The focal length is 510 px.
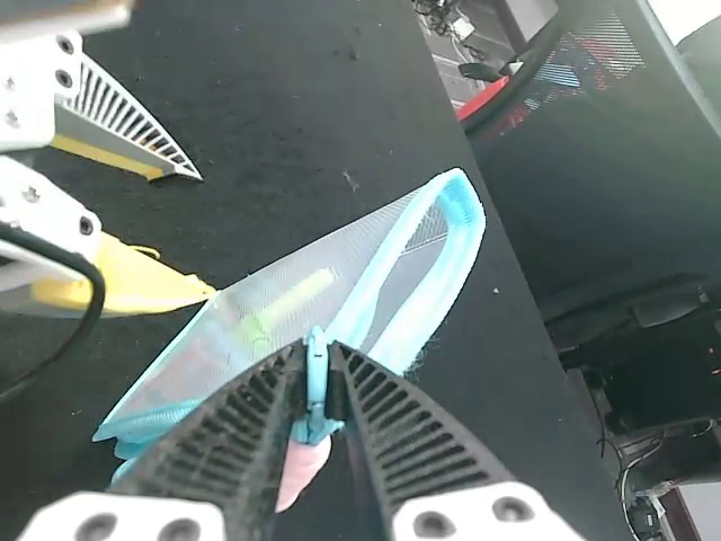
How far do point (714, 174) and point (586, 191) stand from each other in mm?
151

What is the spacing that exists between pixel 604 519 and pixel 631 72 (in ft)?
1.732

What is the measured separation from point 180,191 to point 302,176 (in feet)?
0.356

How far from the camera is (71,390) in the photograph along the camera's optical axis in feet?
0.947

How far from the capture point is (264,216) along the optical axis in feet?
1.326

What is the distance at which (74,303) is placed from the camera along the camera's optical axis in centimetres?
14.9

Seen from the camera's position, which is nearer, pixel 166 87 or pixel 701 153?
pixel 166 87

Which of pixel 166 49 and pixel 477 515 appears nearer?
pixel 477 515

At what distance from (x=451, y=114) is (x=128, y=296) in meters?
0.507

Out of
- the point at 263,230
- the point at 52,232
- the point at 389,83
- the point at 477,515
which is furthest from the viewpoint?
the point at 389,83

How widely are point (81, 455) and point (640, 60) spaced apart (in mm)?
724

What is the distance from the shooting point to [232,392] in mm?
104

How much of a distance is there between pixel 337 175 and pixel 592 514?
375 mm

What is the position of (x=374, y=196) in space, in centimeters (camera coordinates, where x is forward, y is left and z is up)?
(47.7, -2.0, 6.6)

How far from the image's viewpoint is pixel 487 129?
81.7 cm

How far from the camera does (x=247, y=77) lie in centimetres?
45.8

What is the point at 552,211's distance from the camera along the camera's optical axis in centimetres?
75.5

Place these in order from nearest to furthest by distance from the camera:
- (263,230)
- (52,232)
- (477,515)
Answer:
(477,515)
(52,232)
(263,230)

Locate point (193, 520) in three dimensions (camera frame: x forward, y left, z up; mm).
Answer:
(71, 22, -35)

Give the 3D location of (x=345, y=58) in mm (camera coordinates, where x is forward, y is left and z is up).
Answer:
(541, 8, 221)

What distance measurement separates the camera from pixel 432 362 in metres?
0.431

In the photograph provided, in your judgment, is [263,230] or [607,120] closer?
[263,230]

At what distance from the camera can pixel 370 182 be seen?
1.580 ft
